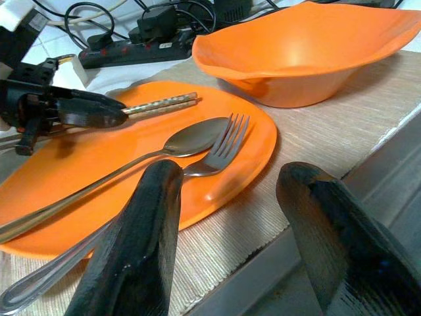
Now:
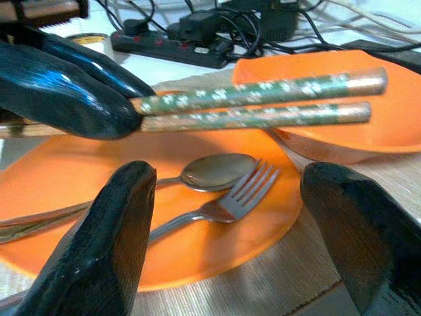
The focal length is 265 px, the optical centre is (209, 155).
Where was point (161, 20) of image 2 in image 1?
[123, 31]
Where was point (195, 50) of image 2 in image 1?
[160, 47]
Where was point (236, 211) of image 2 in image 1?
[220, 163]
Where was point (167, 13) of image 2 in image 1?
[127, 23]
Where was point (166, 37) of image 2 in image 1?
[130, 42]
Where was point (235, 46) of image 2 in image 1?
[197, 34]
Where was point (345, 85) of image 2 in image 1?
moved
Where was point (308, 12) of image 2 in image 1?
out of view
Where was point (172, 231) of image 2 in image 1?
hidden
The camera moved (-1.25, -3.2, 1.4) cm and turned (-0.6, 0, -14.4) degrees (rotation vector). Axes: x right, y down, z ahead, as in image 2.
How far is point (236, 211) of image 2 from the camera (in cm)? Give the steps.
Same point in image 1: (220, 163)
Lens distortion: small
With the camera's turn undone = (220, 163) rotated by (0.6, 0, 14.4) degrees = (218, 163)
Parallax in y = 163 - 211 = -48 px
Pixels from centre = 163 - 155 = 8 px
Depth = (focal length · move down - pixels from centre · move ahead) / parallax = (265 · (-3.2) - 8 · 1.4) / (-48) = (-848 - 11.2) / (-48) = -859.2 / (-48) = 17.9 cm
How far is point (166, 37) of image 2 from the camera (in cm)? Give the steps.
Same point in image 1: (130, 42)
Lens distortion: small
With the camera's turn undone = (130, 42) rotated by (0.6, 0, 14.4) degrees = (161, 23)
Parallax in y = 23 - 37 = -14 px
Pixels from centre = 23 - 155 = -132 px
Depth = (focal length · move down - pixels from centre · move ahead) / parallax = (265 · (-3.2) - (-132) · 1.4) / (-14) = (-848 - (-184.8)) / (-14) = -663.2 / (-14) = 47.4 cm
